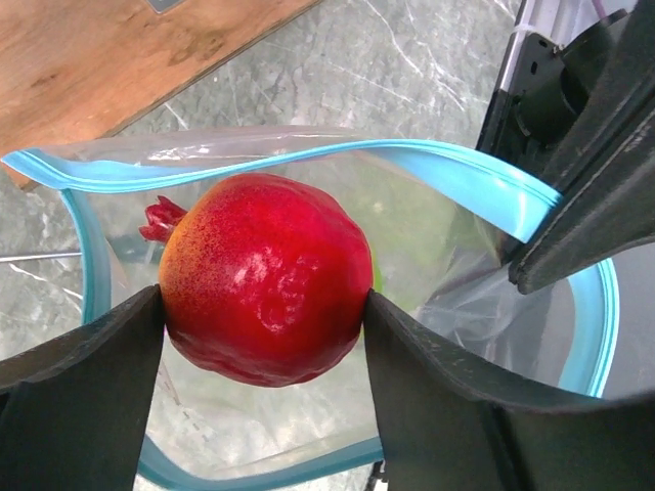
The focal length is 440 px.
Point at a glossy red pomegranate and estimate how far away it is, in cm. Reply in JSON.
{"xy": [266, 276], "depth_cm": 12.2}
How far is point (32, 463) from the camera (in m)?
0.067
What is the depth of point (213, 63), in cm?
37.2
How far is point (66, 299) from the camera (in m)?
0.322
